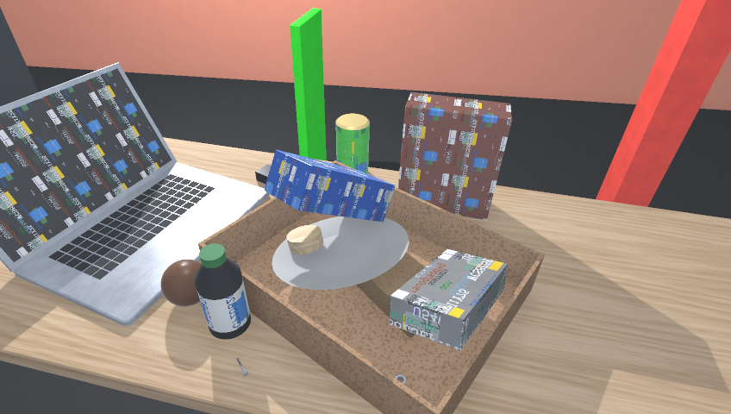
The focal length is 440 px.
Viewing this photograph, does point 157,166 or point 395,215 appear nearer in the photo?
point 395,215

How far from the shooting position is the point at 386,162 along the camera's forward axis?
2.437 meters

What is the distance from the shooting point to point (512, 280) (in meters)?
0.681

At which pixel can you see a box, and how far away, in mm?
(328, 188), 597 mm

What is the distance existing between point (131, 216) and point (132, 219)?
12mm

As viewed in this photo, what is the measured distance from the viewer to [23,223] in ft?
2.223

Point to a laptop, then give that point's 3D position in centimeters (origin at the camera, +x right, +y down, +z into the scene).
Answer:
[103,196], at (-47.1, -1.9, 78.2)

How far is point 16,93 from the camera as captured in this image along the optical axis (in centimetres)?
138.7

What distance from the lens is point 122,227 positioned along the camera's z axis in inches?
29.38

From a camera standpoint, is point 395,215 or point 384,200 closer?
point 384,200

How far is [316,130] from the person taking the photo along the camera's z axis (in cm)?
216.7

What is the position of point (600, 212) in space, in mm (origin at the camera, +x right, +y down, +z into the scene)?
(449, 11, 835)

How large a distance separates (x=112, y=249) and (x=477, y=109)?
2.075 ft

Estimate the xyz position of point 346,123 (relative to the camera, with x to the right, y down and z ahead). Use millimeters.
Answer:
(-37, -159, 835)

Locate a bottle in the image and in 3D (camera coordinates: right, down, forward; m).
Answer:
(221,293), at (-0.177, 0.107, 0.537)

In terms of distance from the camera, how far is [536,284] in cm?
68.4

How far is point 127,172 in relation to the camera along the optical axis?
0.823 m

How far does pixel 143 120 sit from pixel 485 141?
65.2 cm

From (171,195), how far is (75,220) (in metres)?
0.158

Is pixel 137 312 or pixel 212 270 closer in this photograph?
pixel 212 270
